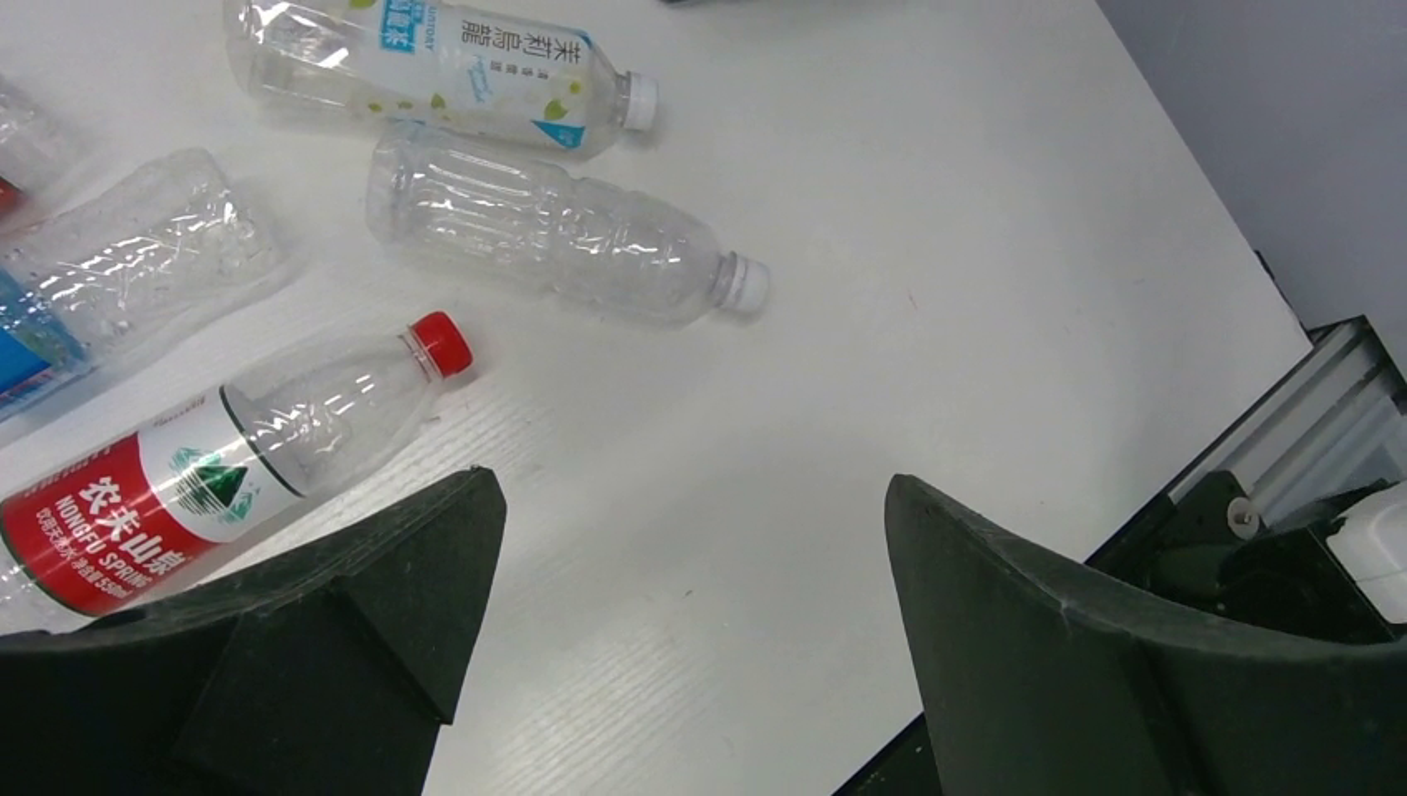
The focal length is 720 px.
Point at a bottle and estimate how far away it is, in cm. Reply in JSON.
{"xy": [301, 427], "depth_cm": 32.4}
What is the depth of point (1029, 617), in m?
0.080
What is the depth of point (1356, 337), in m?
0.593
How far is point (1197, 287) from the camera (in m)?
0.555
